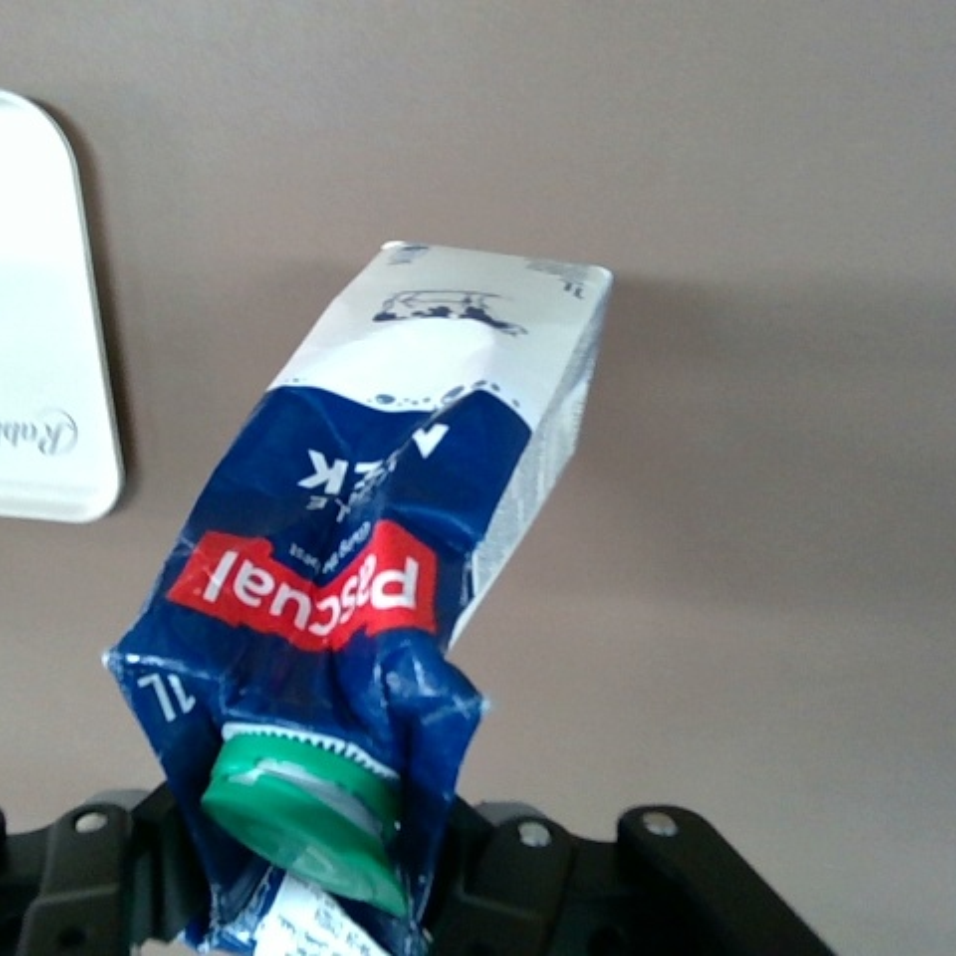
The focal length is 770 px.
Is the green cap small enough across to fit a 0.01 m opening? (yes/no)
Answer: no
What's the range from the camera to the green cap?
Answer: About 0.098 m.
